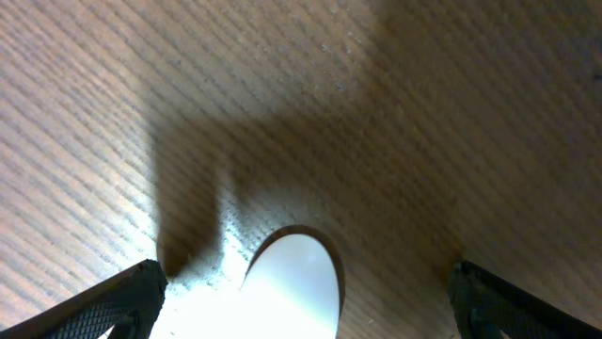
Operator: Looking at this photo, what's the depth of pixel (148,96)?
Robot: Roughly 83 millimeters.
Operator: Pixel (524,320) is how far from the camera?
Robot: Roughly 61 millimeters.
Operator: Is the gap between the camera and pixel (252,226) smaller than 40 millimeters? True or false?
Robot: False.
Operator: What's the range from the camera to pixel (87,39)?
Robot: Roughly 80 millimeters.
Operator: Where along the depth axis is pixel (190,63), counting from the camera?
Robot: Roughly 80 millimeters.
